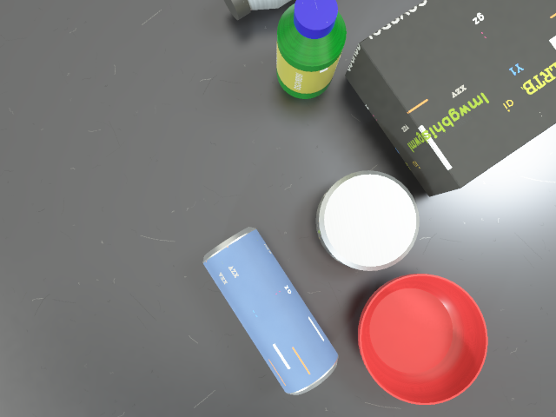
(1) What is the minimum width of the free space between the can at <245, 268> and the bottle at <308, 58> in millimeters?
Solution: 128mm
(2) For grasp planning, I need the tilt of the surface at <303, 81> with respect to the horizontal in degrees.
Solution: 90°
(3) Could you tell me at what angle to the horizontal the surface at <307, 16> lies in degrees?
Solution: 0°
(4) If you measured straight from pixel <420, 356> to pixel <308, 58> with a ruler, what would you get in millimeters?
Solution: 270mm
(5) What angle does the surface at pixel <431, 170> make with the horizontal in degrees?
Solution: 90°
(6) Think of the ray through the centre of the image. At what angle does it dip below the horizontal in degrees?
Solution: 86°
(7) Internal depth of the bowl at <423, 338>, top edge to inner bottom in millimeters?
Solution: 32mm
